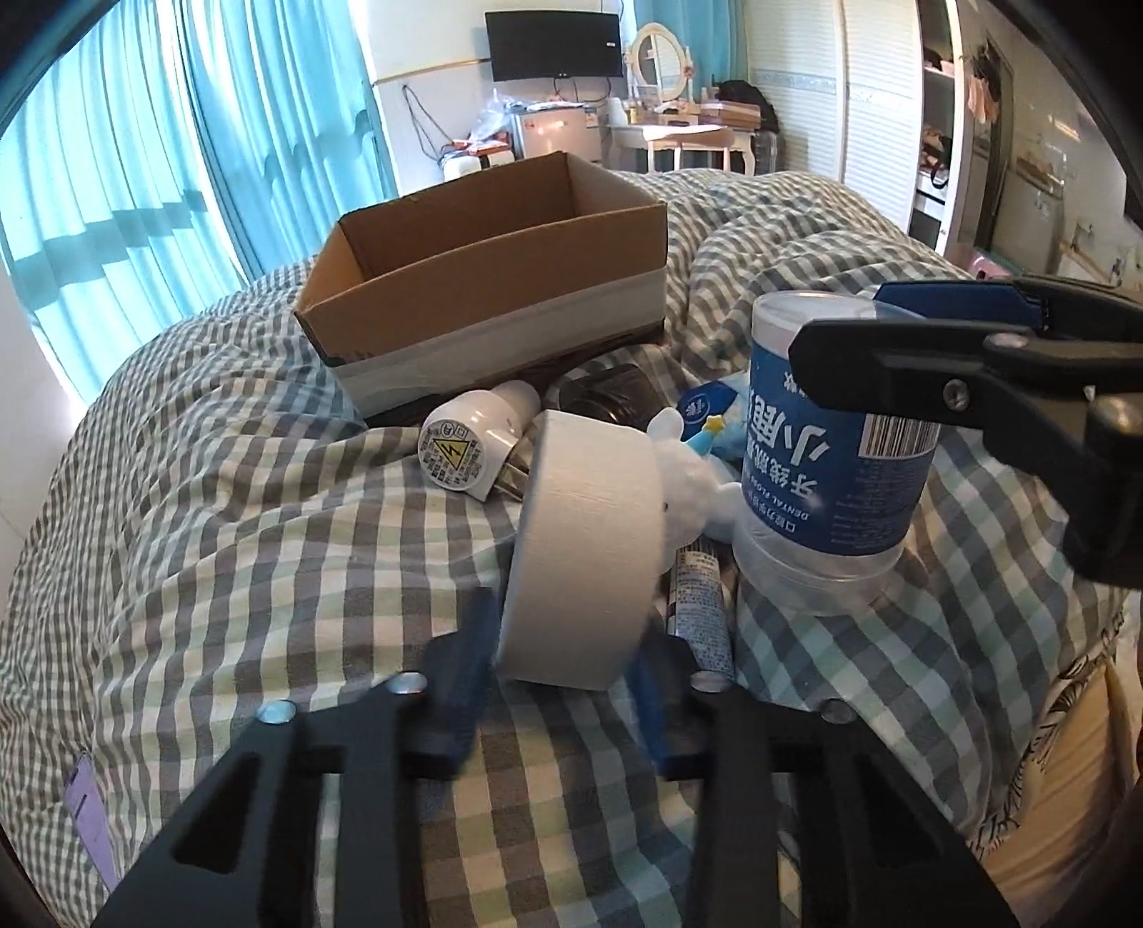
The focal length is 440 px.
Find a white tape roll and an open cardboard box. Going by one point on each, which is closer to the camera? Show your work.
White tape roll: pixel (583, 546), depth ≈ 9.2 cm
Open cardboard box: pixel (493, 285), depth ≈ 22.0 cm
Compare the depths: 9.2 < 22.0
Answer: white tape roll
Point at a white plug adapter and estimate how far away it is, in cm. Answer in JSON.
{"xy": [468, 445], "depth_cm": 19.0}
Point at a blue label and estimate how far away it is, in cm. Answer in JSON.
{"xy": [832, 457], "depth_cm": 8.8}
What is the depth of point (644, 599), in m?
0.092
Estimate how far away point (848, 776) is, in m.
0.048
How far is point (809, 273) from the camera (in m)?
0.243
